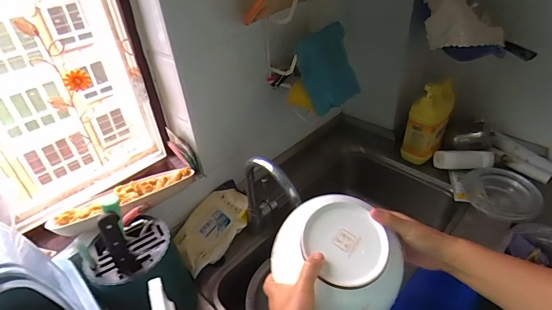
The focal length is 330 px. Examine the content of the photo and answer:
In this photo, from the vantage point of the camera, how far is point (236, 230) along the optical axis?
845 mm

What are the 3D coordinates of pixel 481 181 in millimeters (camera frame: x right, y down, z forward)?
(582, 76, 935)

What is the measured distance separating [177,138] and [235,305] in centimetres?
58.8

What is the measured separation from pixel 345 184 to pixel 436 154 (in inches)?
11.36

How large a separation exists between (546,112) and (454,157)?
0.922 feet

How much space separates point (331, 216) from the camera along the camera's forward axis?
0.492 metres

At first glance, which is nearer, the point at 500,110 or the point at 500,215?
the point at 500,215

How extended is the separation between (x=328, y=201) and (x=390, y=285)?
152mm

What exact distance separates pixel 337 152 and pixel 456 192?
382 millimetres

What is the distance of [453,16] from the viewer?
0.730 metres

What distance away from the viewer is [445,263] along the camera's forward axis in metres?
0.475

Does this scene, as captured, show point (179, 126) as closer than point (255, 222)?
Yes

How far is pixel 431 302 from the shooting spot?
0.674m

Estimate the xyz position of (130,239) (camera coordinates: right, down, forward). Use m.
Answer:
(-0.279, 0.162, 0.645)

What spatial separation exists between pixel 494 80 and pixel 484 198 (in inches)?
13.24

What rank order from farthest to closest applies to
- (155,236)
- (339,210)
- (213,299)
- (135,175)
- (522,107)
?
(522,107) > (135,175) > (213,299) > (155,236) > (339,210)

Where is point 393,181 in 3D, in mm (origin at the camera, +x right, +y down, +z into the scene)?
(372, 83, 1051)

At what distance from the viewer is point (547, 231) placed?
2.647 feet

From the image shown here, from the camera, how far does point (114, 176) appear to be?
2.712ft

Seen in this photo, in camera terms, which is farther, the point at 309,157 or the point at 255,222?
the point at 309,157

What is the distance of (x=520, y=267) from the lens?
1.396 feet

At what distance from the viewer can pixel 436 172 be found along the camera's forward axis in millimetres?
998

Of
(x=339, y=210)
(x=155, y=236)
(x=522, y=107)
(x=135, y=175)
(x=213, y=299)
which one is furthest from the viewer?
(x=522, y=107)
